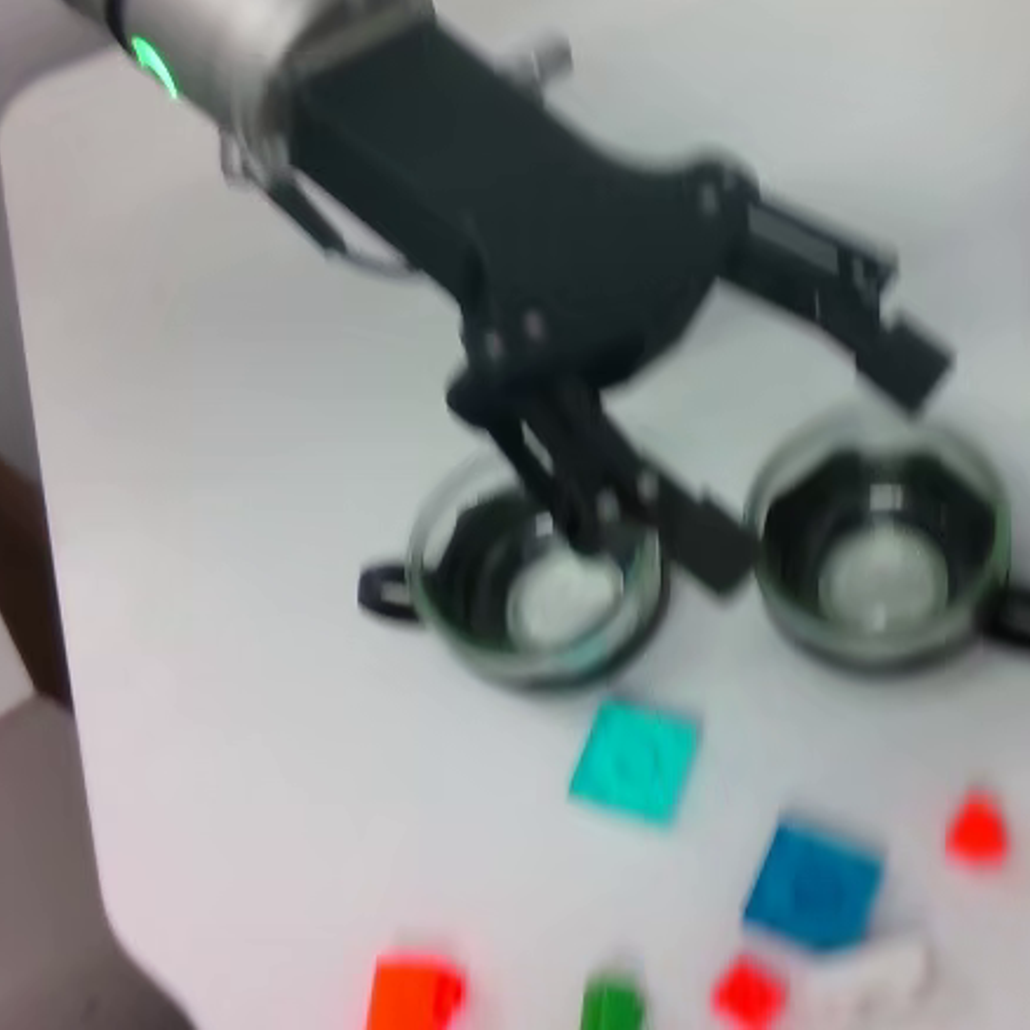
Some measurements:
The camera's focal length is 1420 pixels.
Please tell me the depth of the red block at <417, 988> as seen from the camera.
Its depth is about 40 cm.
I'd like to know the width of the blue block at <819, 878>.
About 3 cm, judging by the image.
